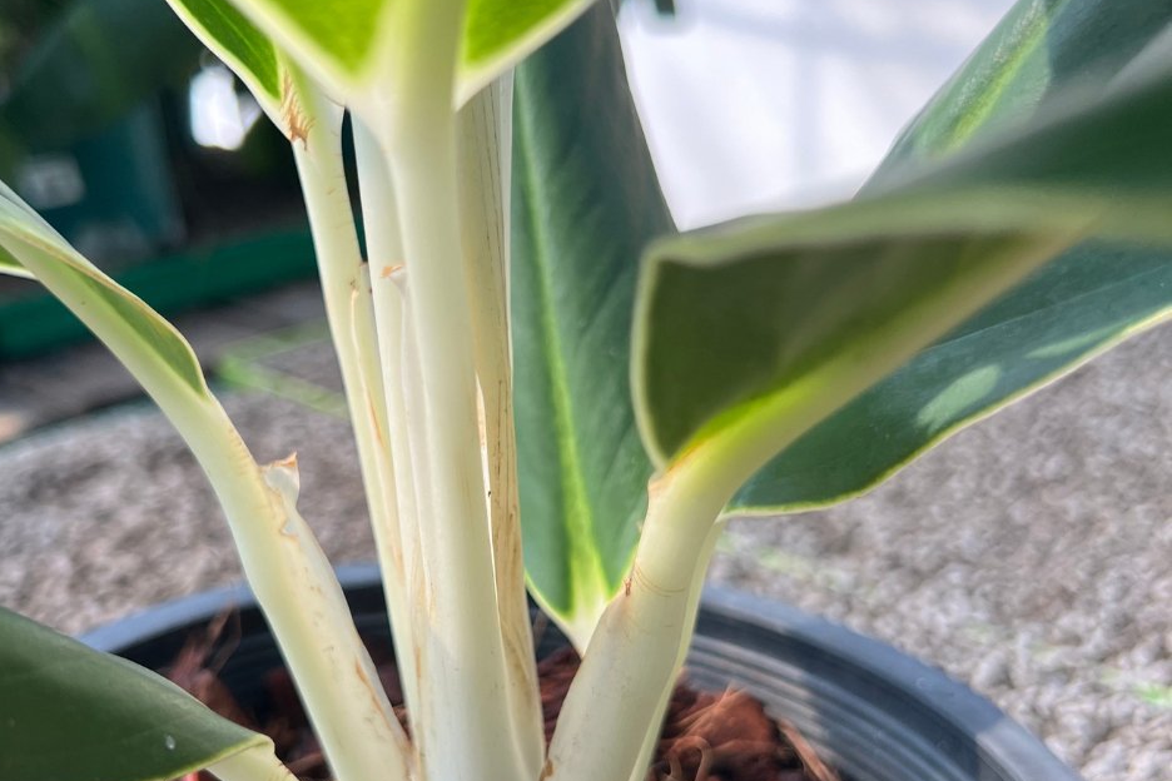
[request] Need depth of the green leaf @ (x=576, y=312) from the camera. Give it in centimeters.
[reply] Approximately 22.8cm.
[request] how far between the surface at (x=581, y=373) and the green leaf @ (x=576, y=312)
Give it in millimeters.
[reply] Approximately 7mm.
